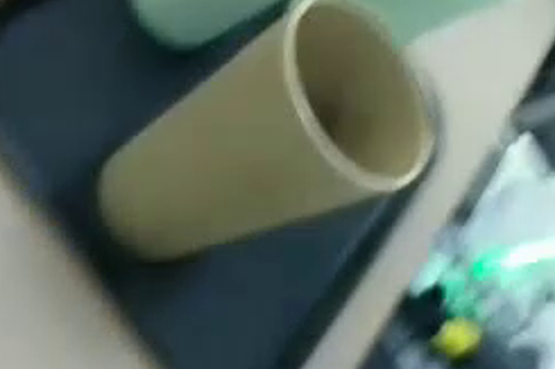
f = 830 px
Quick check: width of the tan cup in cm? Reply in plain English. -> Edge to edge, the tan cup spans 7.5 centimetres.
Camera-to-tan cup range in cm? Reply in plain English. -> Seen from the camera, the tan cup lies at a depth of 32.4 centimetres.
